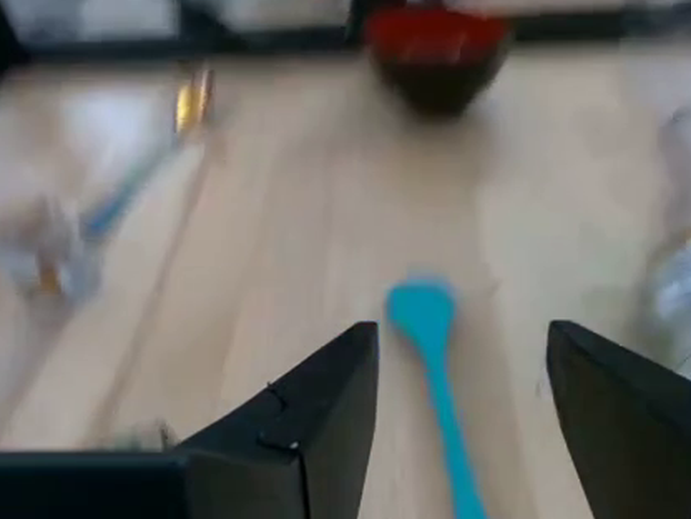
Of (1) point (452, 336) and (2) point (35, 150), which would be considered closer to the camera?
(1) point (452, 336)

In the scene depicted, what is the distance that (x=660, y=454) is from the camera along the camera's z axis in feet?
0.21

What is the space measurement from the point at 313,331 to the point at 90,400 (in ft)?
0.36

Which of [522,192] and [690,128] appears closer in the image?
[522,192]

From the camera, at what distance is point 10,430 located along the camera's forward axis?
0.27 meters

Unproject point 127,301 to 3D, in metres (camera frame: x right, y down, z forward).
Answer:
(-0.121, 0.024, 0.318)

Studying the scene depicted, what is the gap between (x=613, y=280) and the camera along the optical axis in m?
0.28

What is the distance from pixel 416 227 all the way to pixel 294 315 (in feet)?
0.31

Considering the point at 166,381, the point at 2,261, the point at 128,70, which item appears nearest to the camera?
the point at 166,381

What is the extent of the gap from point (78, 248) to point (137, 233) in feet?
0.16

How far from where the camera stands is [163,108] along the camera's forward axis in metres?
0.48

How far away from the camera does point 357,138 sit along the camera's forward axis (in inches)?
16.28

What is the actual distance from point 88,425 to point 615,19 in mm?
535

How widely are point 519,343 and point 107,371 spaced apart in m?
0.21

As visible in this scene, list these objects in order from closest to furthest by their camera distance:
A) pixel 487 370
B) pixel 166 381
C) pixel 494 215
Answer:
1. pixel 487 370
2. pixel 166 381
3. pixel 494 215

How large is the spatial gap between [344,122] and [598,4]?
30.7 cm

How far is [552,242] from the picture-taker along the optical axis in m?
0.31

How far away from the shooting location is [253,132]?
43.7 cm

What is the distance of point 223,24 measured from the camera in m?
0.51

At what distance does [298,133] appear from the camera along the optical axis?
429 mm

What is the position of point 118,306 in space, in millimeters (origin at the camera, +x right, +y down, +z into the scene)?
(-125, 26, 316)

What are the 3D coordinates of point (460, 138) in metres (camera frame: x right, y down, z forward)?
(0.088, -0.091, 0.398)

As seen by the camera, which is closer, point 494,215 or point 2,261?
point 2,261
